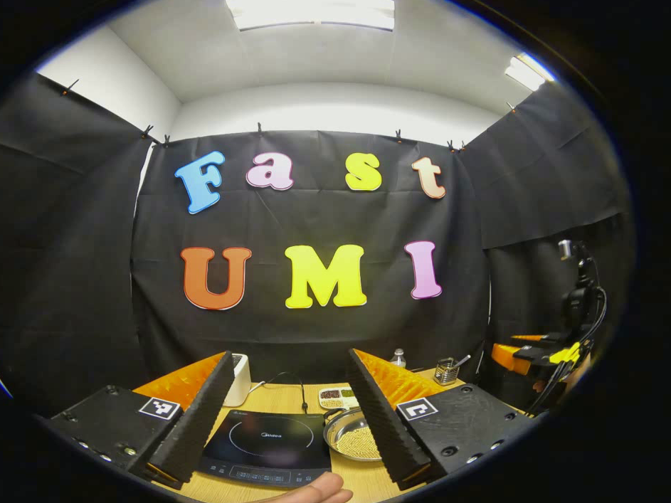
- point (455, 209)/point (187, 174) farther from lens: point (455, 209)
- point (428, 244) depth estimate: 102.3 cm
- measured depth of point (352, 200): 105.8 cm
